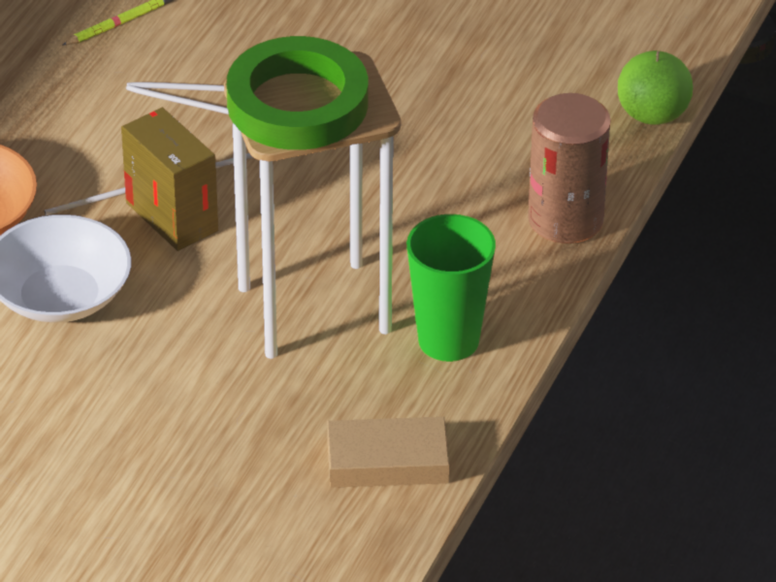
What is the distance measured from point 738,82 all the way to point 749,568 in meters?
0.820

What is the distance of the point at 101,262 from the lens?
2.867 m

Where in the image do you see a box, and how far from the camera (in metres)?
(387,452), 2.692 metres

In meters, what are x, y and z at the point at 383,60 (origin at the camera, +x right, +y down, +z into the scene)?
(-0.004, -0.212, 3.086)

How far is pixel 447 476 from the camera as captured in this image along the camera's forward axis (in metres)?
2.692

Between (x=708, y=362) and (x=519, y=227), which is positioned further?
(x=708, y=362)

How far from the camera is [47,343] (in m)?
2.813

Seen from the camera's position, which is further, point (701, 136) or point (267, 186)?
point (701, 136)

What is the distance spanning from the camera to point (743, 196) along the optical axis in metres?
4.105

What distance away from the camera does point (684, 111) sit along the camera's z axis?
3006mm

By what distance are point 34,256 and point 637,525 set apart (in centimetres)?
105.6

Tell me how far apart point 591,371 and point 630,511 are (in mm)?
223

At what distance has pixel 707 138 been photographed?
4.184 m

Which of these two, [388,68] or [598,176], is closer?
[598,176]

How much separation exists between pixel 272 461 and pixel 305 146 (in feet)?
0.865

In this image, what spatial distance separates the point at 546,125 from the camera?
9.294 feet

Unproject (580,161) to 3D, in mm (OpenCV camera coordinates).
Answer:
(163, -110, 2837)

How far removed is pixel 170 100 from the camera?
9.973 ft
